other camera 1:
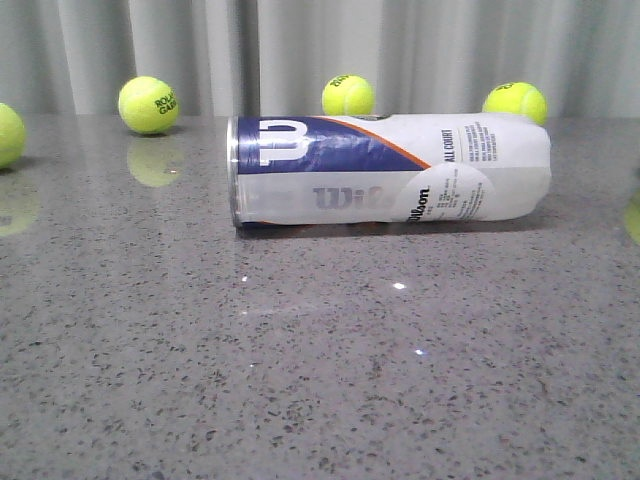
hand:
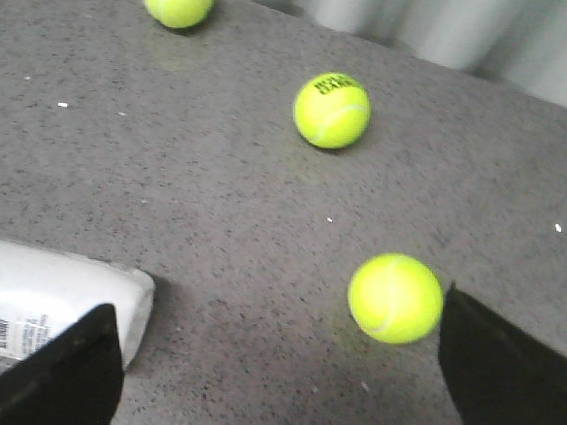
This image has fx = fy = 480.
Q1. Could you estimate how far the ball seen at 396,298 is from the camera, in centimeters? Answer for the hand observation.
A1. Around 33.7 centimeters

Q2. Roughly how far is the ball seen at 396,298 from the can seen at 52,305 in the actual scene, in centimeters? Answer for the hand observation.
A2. Around 22.2 centimeters

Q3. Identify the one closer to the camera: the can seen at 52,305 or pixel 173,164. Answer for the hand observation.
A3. The can seen at 52,305

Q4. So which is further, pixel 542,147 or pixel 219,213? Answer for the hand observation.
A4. Pixel 542,147

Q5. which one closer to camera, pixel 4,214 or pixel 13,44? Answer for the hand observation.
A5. Pixel 4,214

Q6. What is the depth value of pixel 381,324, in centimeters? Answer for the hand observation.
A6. Around 34.3 centimeters

